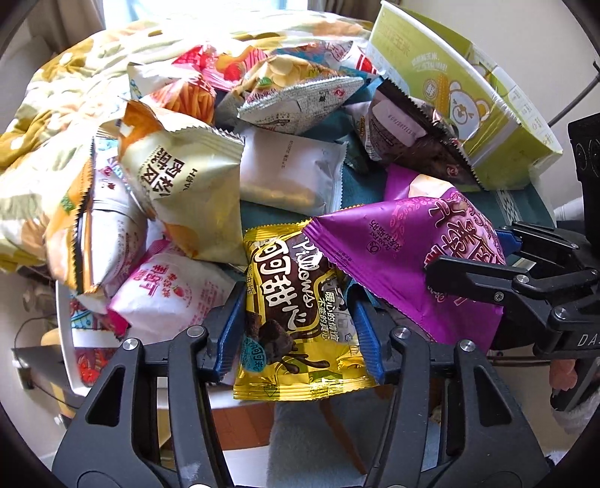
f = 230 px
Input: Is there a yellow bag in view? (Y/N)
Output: Y.
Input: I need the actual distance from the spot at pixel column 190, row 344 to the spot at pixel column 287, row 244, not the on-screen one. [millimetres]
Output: Approximately 75 millimetres.
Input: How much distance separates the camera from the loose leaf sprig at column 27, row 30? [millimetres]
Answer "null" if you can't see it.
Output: null
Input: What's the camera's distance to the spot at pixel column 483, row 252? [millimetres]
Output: Approximately 98 millimetres.
